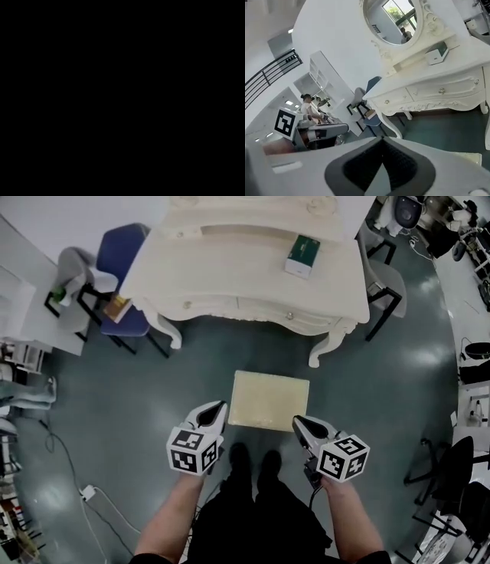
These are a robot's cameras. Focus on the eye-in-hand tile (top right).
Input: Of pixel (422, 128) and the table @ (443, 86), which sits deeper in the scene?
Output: pixel (422, 128)
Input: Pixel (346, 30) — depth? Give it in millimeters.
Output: roughly 984 mm
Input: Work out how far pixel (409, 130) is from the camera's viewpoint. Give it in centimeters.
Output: roughly 110.9 cm
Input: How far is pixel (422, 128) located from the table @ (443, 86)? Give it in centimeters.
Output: roughly 85.0 cm
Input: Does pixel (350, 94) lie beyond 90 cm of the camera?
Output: yes
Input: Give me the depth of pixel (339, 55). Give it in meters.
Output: roughly 1.454 m
